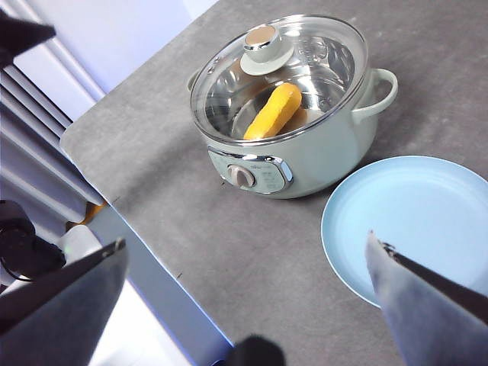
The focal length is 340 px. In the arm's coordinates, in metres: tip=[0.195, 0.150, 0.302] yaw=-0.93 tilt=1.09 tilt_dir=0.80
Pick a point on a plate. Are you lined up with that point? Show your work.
Plate: at (412, 221)
Where the gripper would land, going straight down: below the picture
Offset right in the picture ≈ 0.121 m
Offset up in the picture ≈ 0.161 m
Picture right, in the arm's axes = (cos(yaw), sin(yaw)) = (cos(-0.93), sin(-0.93)) = (0.598, -0.802)
Picture up, in the arm's axes = (-sin(yaw), cos(yaw)) = (0.802, 0.598)
Move = offset right × picture right + offset up × picture up = 0.121 × (0.598, -0.802) + 0.161 × (0.802, 0.598) = (0.201, -0.001) m
Target = tip + move = (0.195, 0.150) + (0.201, -0.001) = (0.396, 0.149) m
Length of the move = √(0.201² + (-0.001)²) = 0.201 m
Lined up (within 0.02 m)? 0.201 ≥ 0.02, so no
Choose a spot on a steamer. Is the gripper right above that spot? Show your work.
Steamer: at (290, 123)
Where the gripper would land, going straight down: below the picture
Offset right in the picture ≈ -0.004 m
Offset up in the picture ≈ 0.329 m
Picture right, in the arm's axes = (cos(yaw), sin(yaw)) = (cos(-0.93), sin(-0.93)) = (0.598, -0.802)
Picture up, in the arm's axes = (-sin(yaw), cos(yaw)) = (0.802, 0.598)
Move = offset right × picture right + offset up × picture up = -0.004 × (0.598, -0.802) + 0.329 × (0.802, 0.598) = (0.261, 0.200) m
Target = tip + move = (0.195, 0.150) + (0.261, 0.200) = (0.456, 0.350) m
Length of the move = √(0.261² + 0.200²) = 0.329 m
Lined up (within 0.02 m)? 0.329 ≥ 0.02, so no
